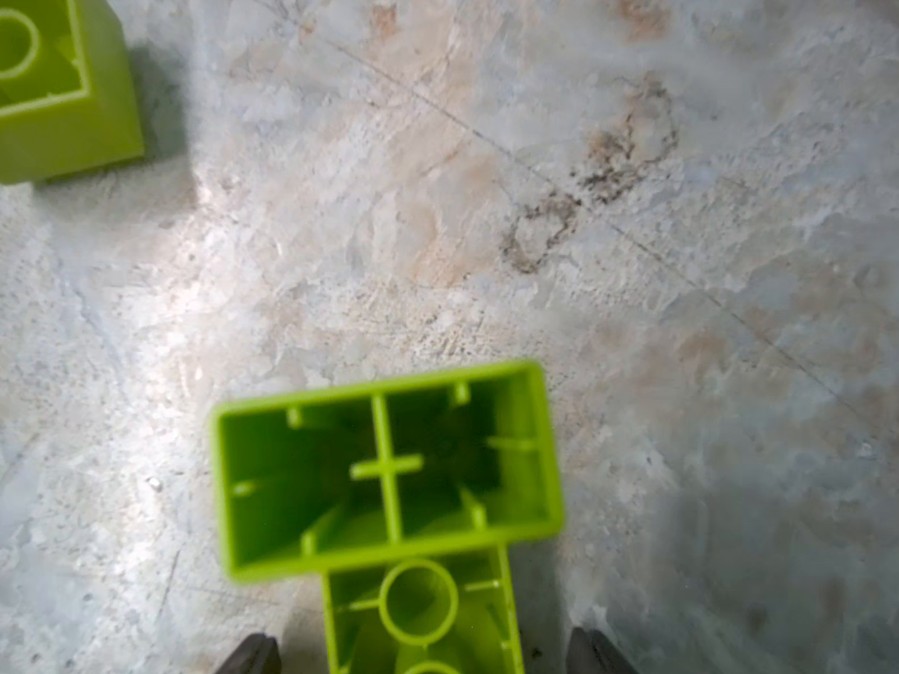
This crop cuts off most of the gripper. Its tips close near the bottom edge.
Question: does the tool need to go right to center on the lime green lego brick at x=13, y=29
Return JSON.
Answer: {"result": false}

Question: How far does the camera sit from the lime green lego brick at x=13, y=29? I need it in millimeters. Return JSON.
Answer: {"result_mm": 94}

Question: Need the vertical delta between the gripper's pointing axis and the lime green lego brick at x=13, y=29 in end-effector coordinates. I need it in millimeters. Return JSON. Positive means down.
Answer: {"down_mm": -104}

